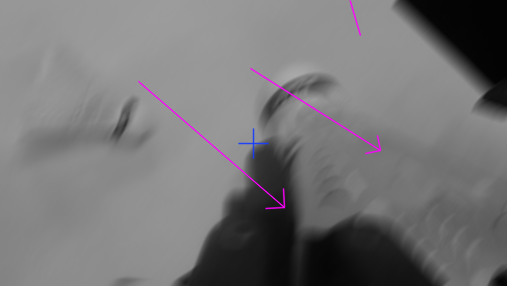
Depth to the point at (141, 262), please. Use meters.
Close to 0.240 m.
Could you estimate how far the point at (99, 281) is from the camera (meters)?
The point at (99, 281) sits about 0.226 m away.
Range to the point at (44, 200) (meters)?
The camera is 0.235 m from the point at (44, 200).
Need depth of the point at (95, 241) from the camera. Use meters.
0.235 m or so.
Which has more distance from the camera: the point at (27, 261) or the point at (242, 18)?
It's the point at (242, 18).
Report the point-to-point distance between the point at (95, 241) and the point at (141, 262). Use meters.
Straight line: 0.032 m.
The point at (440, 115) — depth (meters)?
Its depth is about 0.424 m.
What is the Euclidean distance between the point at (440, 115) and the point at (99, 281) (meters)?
0.379 m
